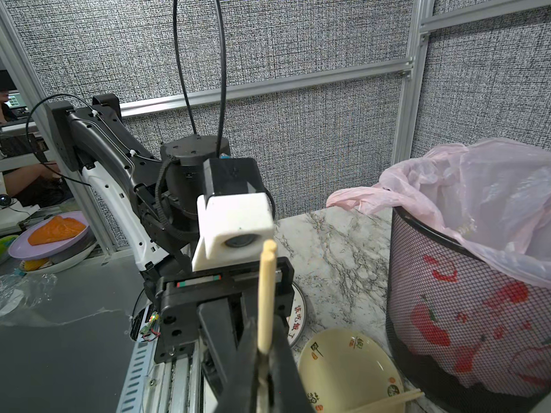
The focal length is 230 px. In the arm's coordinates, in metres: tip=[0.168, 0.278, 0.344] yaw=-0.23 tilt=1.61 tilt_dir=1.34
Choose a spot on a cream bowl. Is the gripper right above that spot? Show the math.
Cream bowl: at (346, 365)
Where the gripper would land: below the picture
Offset right in the picture ≈ 0.098 m
Offset up in the picture ≈ 0.181 m
Picture right, in the arm's axes = (cos(yaw), sin(yaw)) = (cos(-0.23), sin(-0.23)) = (0.974, -0.228)
Picture up, in the arm's axes = (-sin(yaw), cos(yaw)) = (0.228, 0.974)
Move = offset right × picture right + offset up × picture up = 0.098 × (0.974, -0.228) + 0.181 × (0.228, 0.974) = (0.137, 0.154) m
New position = tip + move = (0.168, 0.278) + (0.137, 0.154) = (0.305, 0.432) m
Distance to move = √(0.137² + 0.154²) = 0.206 m
Lined up (within 0.02 m)? 0.206 ≥ 0.02, so no
